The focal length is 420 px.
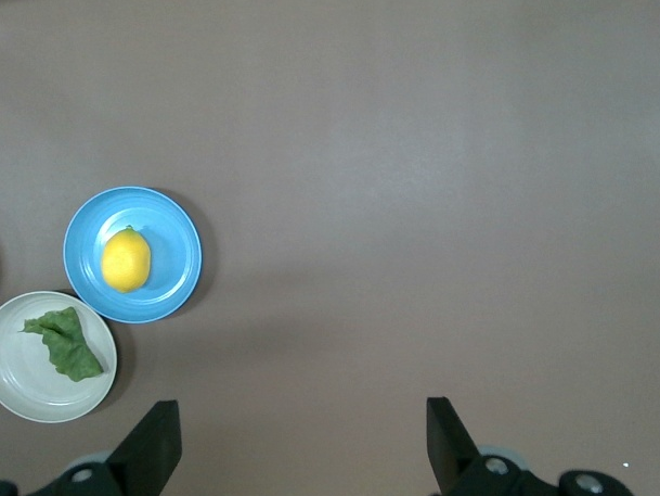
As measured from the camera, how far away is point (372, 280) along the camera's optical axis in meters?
0.629

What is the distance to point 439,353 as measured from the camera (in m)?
0.639

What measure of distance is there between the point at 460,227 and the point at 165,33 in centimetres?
51.2

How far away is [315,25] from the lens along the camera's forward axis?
0.600m

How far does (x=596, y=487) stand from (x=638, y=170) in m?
0.685

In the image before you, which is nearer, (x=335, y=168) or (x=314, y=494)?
(x=335, y=168)

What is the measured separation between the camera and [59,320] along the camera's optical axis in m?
0.610

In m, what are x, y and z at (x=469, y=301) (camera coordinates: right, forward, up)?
(0.212, 0.633, -0.081)

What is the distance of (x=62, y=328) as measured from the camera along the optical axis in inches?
24.05

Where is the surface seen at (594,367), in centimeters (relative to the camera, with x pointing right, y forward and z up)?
(41.2, 64.3, -18.6)

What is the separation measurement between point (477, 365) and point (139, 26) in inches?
27.78

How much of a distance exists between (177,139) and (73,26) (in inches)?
8.43

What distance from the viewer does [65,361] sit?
24.00 inches

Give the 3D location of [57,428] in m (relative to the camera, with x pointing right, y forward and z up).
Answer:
(-0.421, 0.643, -0.279)

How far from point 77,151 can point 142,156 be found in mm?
96

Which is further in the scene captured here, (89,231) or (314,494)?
(314,494)

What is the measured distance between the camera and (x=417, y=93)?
60.8cm

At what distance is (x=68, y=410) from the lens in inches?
24.18

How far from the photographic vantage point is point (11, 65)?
601 mm

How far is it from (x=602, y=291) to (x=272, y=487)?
1.953 feet
